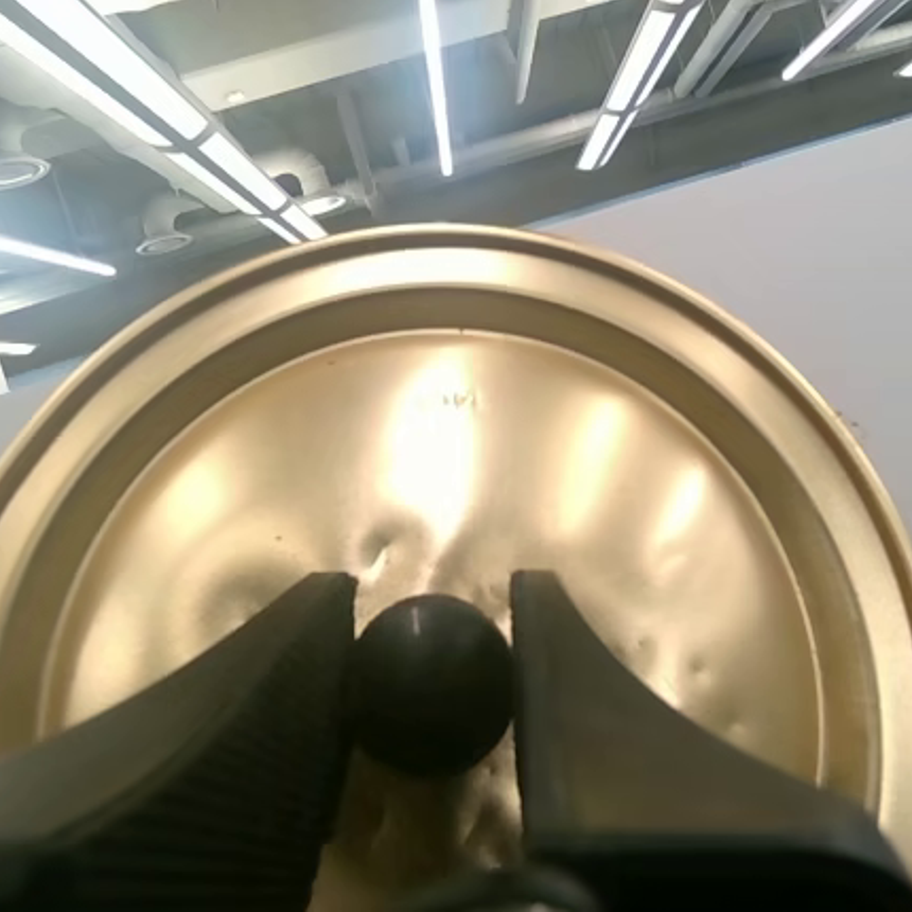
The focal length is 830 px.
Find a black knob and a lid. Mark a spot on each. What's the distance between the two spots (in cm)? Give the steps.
Black knob: at (433, 690), depth ≈ 11.5 cm
Lid: at (679, 531), depth ≈ 14.3 cm
Difference in the image plane ≈ 4.3 cm
Depth difference = 14.3 − 11.5 = 2.8 cm
Distance = √(difference in the image plane² + depth difference²) = √(4.3² + 2.8²) = 5.1 cm
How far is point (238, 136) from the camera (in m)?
4.277
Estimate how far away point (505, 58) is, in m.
4.476
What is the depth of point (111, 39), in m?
2.224
